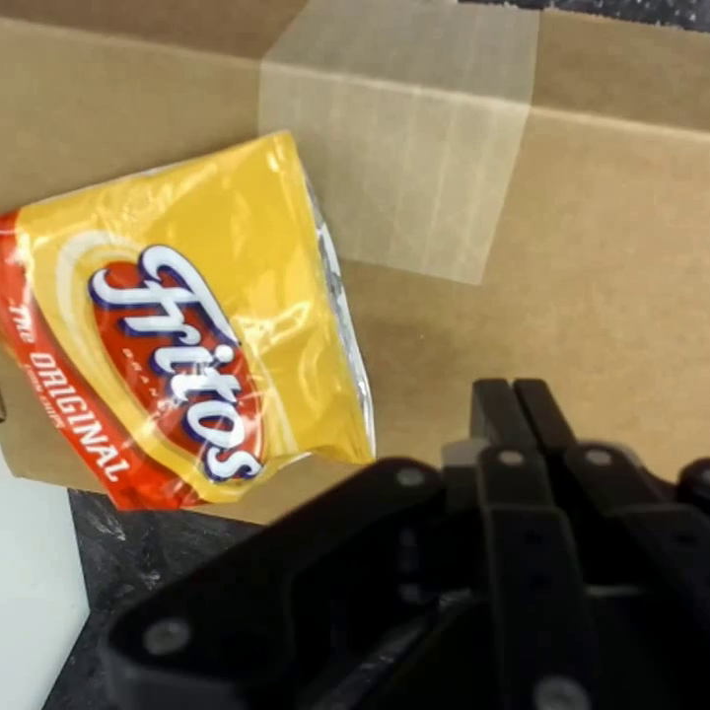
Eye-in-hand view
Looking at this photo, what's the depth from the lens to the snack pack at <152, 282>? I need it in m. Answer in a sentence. The z-distance from the camera to the snack pack at <152, 282> is 0.225m.
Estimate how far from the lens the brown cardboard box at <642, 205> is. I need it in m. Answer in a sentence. The brown cardboard box at <642, 205> has a depth from the camera of 0.209m.
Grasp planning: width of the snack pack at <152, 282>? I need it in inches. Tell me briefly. The snack pack at <152, 282> has a width of 4.4in.
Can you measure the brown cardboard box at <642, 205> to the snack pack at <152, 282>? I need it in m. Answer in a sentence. Between the brown cardboard box at <642, 205> and the snack pack at <152, 282>, the distance is 0.149m.
